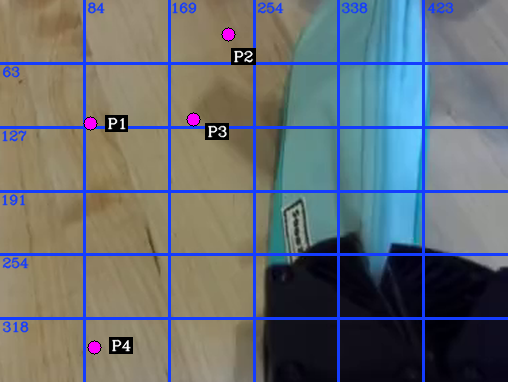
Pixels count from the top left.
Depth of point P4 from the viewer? 10.3 in
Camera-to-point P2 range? 14.1 in
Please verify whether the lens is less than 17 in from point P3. yep
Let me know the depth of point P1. 12.8 in
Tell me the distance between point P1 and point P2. 4.6 in
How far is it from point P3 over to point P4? 6.0 in
